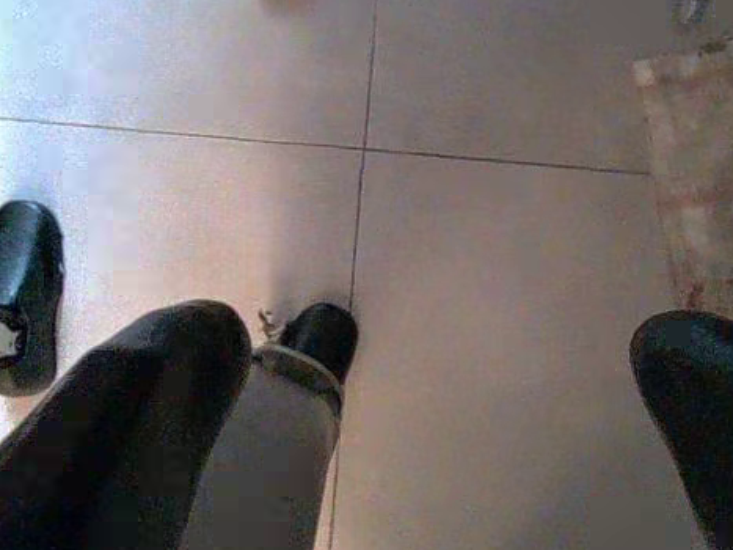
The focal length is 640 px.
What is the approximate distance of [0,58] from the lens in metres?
0.627

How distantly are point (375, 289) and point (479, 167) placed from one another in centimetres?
15.5

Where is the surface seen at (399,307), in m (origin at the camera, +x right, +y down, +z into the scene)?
(0.033, 0.031, 0.619)

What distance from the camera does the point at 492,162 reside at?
612mm

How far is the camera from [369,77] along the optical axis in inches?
24.10

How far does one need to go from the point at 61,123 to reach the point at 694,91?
62.0 centimetres

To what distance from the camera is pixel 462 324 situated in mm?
618

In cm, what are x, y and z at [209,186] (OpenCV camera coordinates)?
(-15.2, -8.6, 62.2)

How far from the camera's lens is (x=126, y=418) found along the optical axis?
0.222 ft

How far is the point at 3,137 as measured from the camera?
629mm

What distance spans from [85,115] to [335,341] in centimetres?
32.9

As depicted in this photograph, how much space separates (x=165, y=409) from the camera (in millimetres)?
75

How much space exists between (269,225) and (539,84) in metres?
0.296

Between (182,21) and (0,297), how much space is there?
0.313 metres

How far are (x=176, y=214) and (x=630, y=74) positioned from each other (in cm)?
46.3

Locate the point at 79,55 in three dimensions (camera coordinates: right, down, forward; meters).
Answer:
(-0.279, -0.213, 0.624)

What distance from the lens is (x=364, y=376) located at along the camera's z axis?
0.623 metres

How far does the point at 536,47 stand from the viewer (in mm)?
607
